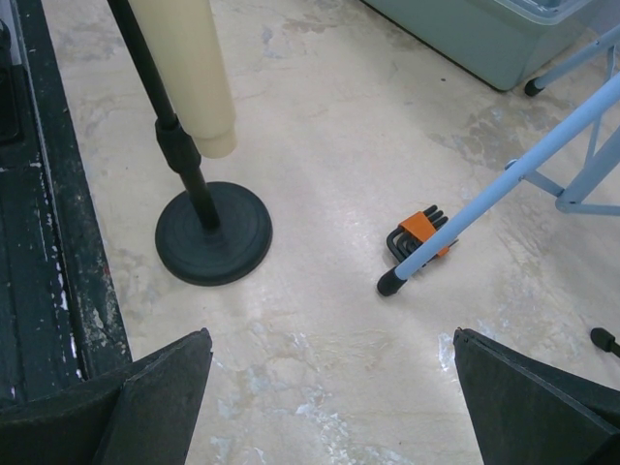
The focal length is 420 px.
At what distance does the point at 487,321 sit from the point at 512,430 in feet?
0.979

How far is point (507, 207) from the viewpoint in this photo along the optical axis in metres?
0.430

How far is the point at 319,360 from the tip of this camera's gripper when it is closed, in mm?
221

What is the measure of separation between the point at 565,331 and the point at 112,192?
0.460 metres

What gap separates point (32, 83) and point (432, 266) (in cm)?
51.8

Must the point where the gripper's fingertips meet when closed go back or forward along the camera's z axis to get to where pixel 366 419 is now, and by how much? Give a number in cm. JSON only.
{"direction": "forward", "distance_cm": 18.4}

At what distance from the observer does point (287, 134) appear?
48.3 cm

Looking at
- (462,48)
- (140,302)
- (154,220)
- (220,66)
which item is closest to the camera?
(220,66)

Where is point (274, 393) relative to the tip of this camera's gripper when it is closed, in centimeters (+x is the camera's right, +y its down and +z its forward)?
(-3.6, 9.3, 19.7)

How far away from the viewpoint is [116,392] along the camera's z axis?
0.285 feet

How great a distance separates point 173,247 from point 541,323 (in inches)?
13.53

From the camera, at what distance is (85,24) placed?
58.5cm

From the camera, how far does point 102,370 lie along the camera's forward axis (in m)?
0.356

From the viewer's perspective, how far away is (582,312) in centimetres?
37.1

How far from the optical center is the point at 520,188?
1.453 ft

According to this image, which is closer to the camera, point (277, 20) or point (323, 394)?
point (323, 394)

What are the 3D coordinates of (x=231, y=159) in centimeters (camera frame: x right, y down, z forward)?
(-8.5, -7.9, 46.5)

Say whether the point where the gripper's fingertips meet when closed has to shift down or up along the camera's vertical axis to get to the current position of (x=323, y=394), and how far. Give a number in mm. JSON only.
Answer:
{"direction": "down", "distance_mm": 94}

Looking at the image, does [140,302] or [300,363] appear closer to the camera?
[300,363]

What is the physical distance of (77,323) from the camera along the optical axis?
376 mm

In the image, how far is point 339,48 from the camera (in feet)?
1.834

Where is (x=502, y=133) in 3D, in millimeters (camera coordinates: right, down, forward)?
(228, -118, 483)

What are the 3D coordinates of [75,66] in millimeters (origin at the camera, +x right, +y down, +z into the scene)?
(-292, -207, 543)

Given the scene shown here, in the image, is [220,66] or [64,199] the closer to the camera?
[220,66]

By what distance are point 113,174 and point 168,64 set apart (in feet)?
0.928

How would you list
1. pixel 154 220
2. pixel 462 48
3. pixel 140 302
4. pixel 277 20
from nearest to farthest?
pixel 140 302 → pixel 154 220 → pixel 462 48 → pixel 277 20

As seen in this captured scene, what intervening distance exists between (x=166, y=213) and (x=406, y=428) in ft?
0.954
